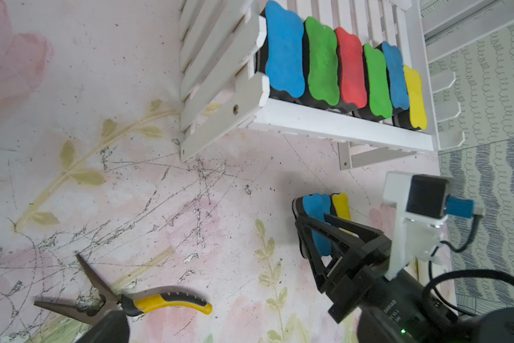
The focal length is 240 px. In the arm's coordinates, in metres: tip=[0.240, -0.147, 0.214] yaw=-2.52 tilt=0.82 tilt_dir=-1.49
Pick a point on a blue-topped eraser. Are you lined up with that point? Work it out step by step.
Blue-topped eraser: pixel (285, 26)
Spot straight below the gripper: (153, 271)
Error right in the picture ≈ 0.060 m
Error up in the picture ≈ 0.186 m
Picture right, in the arm's axes = (cos(yaw), sin(yaw)) = (cos(-2.52), sin(-2.52)) = (-0.813, -0.582)
Picture up, in the arm's axes = (-sin(yaw), cos(yaw)) = (0.582, -0.813)
Move = error right × picture right + error up × picture up = 0.060 × (-0.813, -0.582) + 0.186 × (0.582, -0.813) = (0.059, -0.186) m
Goal = tip + move = (0.240, -0.147) + (0.059, -0.186) = (0.299, -0.333) m
Distance to move = √(0.059² + (-0.186)²) = 0.195 m
Lined up (within 0.02 m)? 0.195 ≥ 0.02, so no
